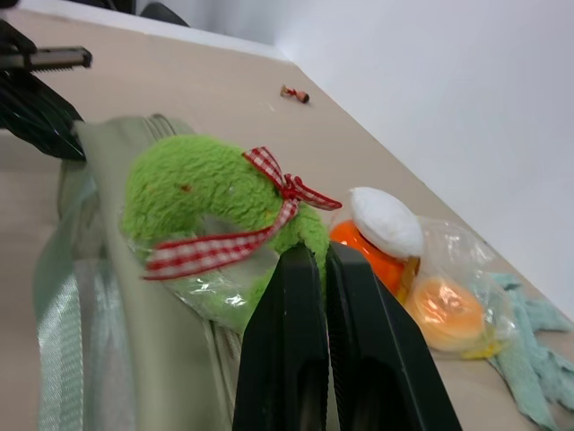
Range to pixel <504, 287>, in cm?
41.3
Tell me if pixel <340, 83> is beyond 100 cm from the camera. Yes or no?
no
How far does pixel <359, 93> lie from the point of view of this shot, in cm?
76.0
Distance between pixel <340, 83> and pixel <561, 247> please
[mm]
529
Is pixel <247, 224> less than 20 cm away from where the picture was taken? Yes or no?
yes
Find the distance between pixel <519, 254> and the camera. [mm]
550
